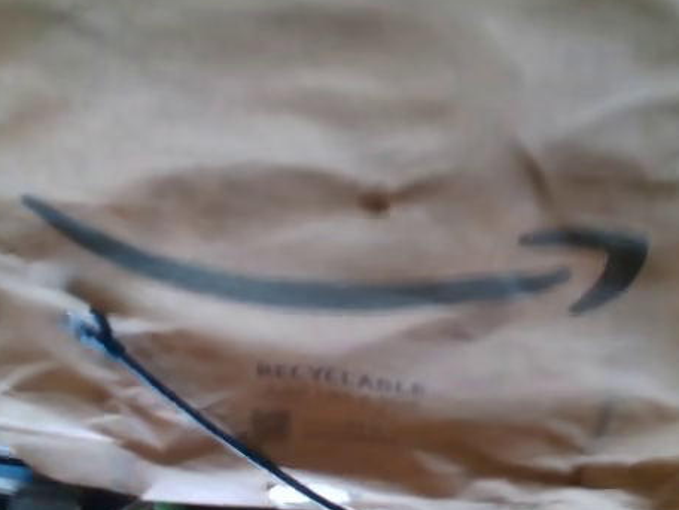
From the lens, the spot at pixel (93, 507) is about 166.9 cm away.
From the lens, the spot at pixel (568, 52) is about 30.8 cm away.
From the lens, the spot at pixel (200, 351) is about 47.7 cm away.
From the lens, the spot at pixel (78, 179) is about 38.8 cm away.
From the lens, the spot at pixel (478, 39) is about 30.8 cm away.
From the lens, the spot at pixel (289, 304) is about 43.6 cm away.
